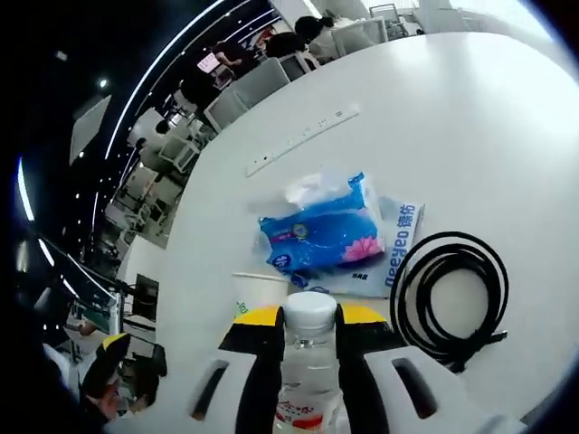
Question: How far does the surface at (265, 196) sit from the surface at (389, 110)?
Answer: 30.7 cm

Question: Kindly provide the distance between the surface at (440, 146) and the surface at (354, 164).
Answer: 14.5 cm

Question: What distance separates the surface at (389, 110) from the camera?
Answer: 31.0 cm

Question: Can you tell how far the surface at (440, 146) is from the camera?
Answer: 21.9 cm

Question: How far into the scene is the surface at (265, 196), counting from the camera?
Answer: 37.0 cm

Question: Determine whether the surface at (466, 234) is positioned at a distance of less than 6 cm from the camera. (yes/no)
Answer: no

